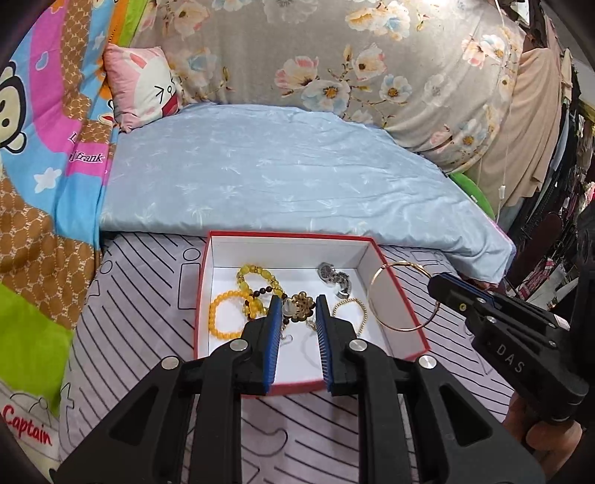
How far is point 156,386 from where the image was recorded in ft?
0.156

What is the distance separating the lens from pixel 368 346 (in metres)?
0.071

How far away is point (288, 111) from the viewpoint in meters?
0.896

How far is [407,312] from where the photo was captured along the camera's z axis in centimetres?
23.8

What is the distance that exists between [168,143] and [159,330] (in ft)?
1.631

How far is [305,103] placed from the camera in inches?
36.48

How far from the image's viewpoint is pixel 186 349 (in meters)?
0.210

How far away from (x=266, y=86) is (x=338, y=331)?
105.3cm

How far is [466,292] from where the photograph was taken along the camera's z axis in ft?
0.403

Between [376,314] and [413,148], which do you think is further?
[413,148]

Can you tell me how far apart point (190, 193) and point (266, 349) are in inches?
13.99

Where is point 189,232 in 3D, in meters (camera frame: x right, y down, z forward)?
(-0.163, -0.015, 0.318)

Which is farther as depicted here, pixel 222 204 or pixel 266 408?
pixel 222 204

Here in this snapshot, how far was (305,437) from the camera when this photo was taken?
0.165 meters

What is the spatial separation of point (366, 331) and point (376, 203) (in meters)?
0.293

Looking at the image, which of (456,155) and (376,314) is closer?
(376,314)

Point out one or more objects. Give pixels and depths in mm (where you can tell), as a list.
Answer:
- thin bangle (404, 296)
- orange bead bracelet (223, 317)
- yellow bead bracelet (257, 279)
- folded pale blue quilt (279, 175): 472 mm
- fine gold chain (353, 309)
- silver watch (335, 281): 325 mm

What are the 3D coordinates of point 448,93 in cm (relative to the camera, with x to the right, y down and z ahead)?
(75.8, -74.8, 78.1)
